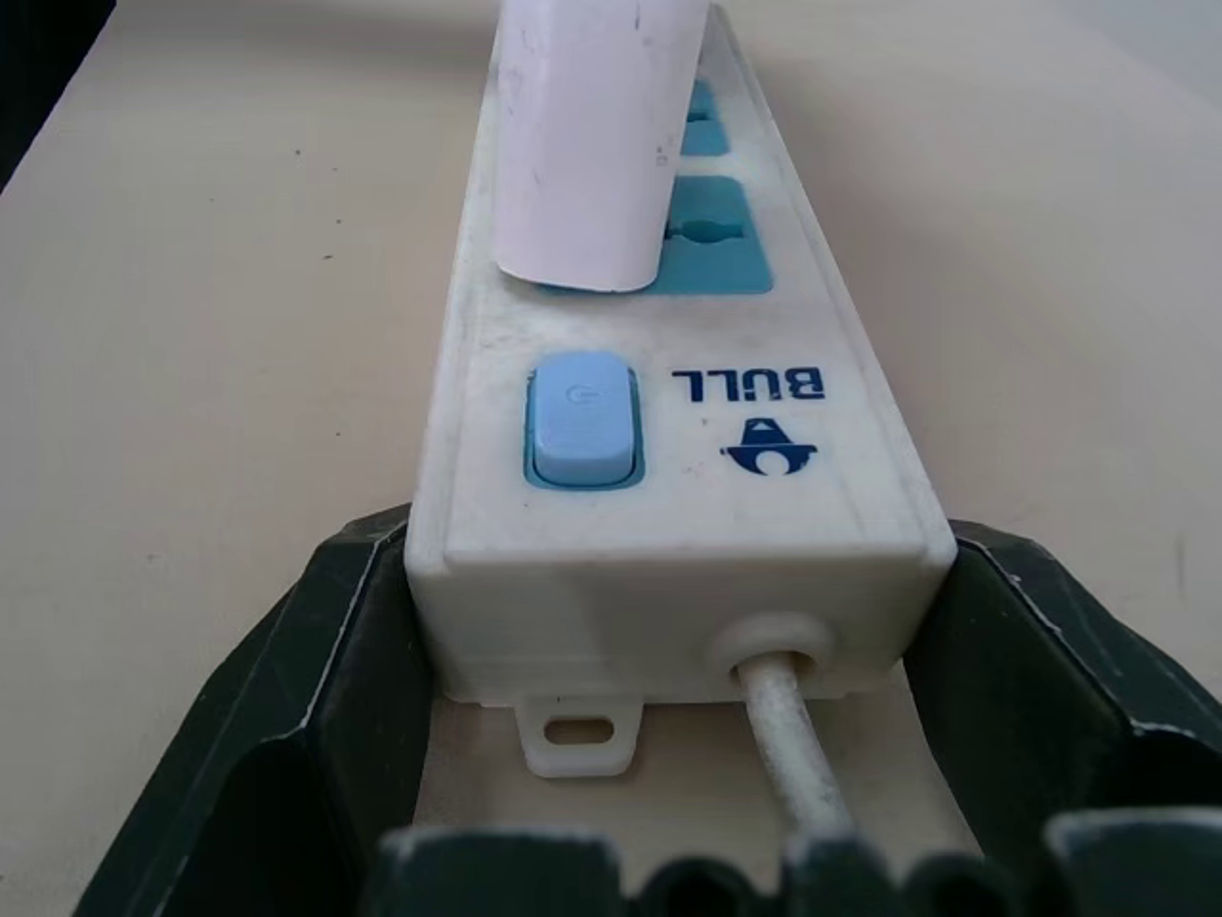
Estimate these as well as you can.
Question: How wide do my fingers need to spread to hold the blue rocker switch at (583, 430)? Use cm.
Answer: 1.2 cm

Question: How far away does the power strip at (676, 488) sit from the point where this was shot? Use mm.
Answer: 79 mm

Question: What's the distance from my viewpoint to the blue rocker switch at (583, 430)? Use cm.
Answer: 8.0 cm

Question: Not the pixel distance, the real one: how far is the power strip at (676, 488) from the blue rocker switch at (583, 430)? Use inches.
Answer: 0.5 in

